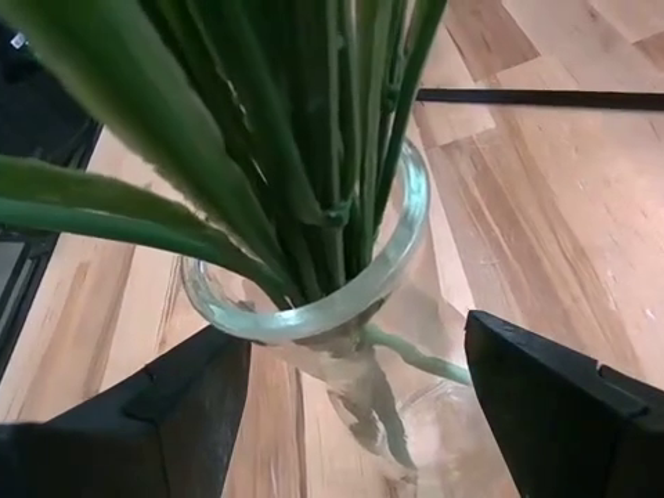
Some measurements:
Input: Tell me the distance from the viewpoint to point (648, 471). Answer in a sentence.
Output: The camera is 5.5 cm from point (648, 471).
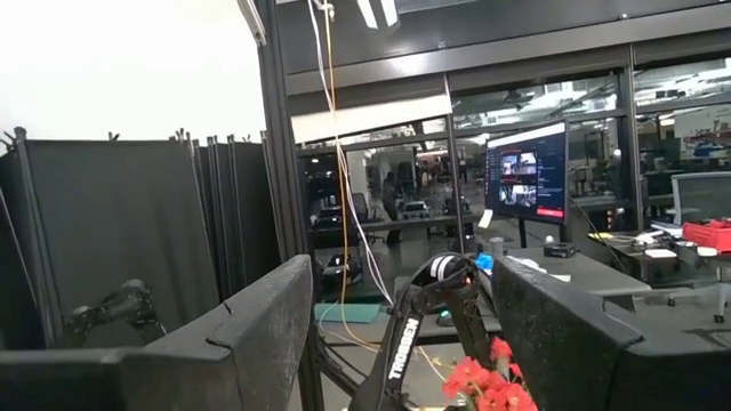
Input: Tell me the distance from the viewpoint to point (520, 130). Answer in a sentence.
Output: The camera is 132.2 cm from point (520, 130).
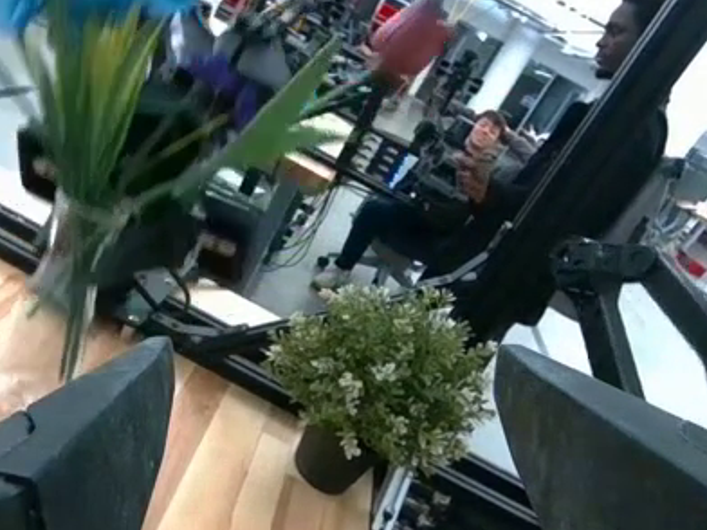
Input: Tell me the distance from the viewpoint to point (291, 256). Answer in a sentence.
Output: The camera is 302.5 cm from point (291, 256).
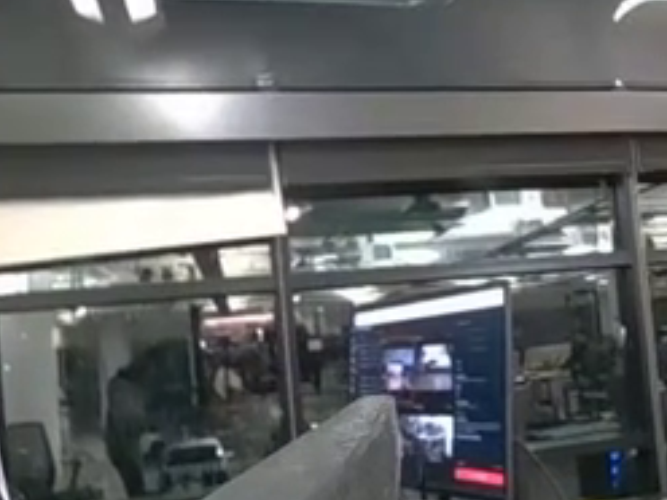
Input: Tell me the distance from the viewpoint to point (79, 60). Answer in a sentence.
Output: The camera is 350.3 cm from point (79, 60).
